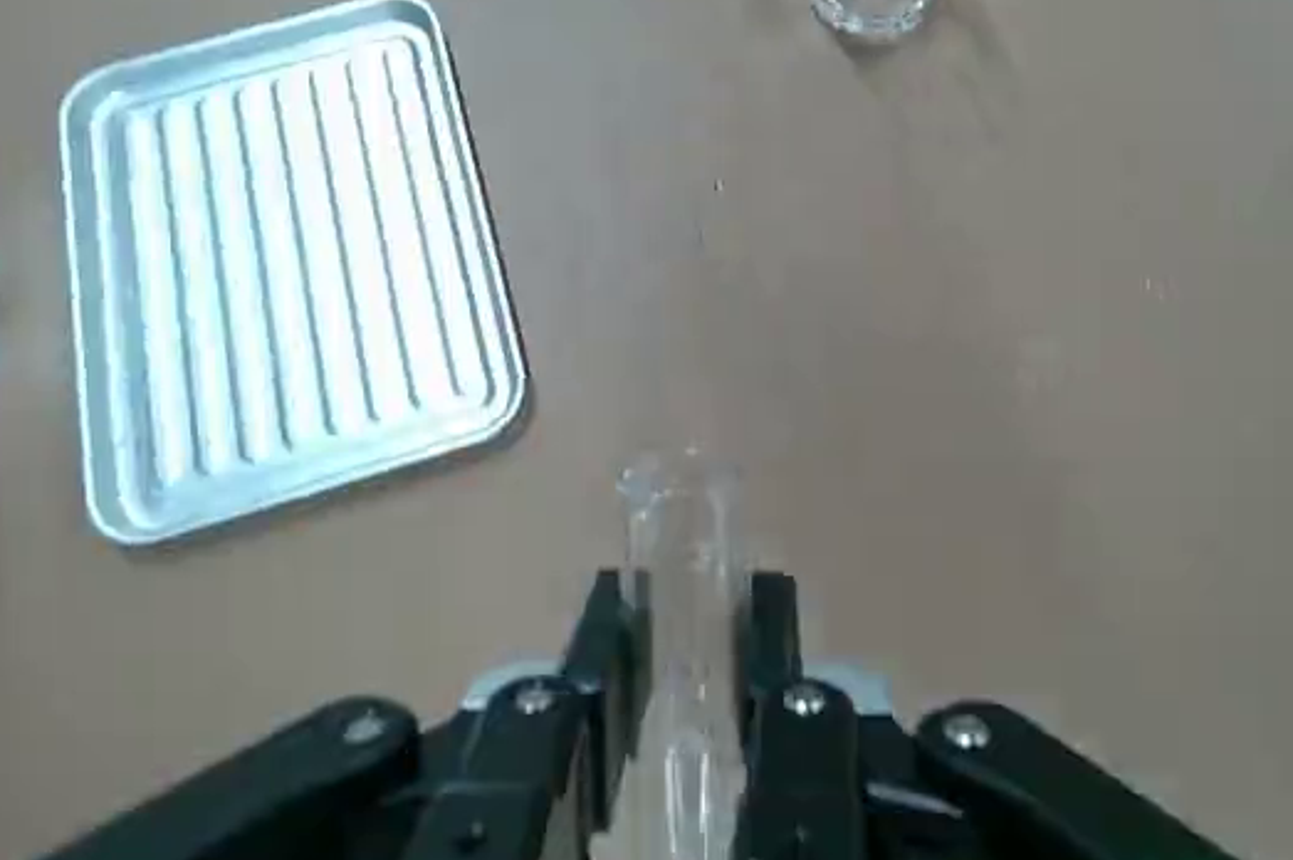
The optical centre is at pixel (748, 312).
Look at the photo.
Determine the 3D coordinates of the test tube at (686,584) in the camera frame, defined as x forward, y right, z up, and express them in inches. (5.5, -0.4, -1.6)
